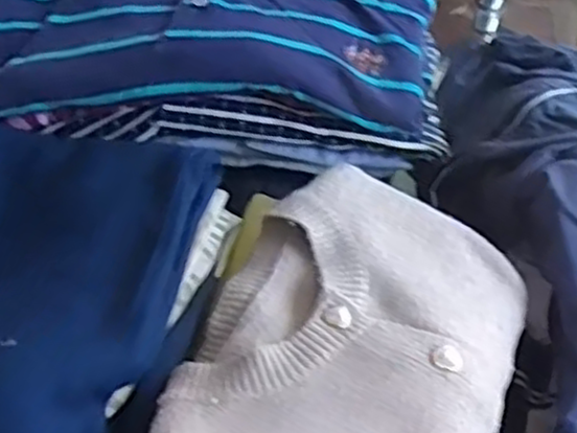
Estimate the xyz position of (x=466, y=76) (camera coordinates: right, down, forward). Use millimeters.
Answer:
(158, -123, 692)

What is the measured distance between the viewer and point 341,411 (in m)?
0.431

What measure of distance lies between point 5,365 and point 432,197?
0.350 meters

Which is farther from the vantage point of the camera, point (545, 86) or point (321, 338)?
point (545, 86)

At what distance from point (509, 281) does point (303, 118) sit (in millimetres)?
195

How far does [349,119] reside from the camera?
1.897 ft

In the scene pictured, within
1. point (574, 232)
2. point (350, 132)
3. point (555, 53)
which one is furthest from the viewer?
point (555, 53)

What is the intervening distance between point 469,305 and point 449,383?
0.072 meters

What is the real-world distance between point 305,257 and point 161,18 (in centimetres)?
22.5

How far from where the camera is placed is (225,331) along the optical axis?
1.589 ft

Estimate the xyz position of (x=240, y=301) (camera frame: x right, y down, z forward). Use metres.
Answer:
(-0.029, 0.053, 0.493)

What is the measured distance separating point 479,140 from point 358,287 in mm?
193

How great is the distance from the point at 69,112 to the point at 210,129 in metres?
0.108

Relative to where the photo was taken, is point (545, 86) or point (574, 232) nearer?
point (574, 232)

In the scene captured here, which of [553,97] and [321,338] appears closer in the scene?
[321,338]

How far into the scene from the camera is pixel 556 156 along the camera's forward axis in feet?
1.869

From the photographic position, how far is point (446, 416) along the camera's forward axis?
43.6 cm

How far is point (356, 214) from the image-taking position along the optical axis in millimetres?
538

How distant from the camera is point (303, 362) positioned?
45.3 centimetres

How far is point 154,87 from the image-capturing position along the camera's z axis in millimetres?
581

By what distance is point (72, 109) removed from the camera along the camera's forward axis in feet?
2.015

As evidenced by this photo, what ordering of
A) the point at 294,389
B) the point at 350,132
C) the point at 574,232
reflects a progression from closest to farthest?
the point at 294,389
the point at 574,232
the point at 350,132

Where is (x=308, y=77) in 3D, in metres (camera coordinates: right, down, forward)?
(0.016, -0.098, 0.569)
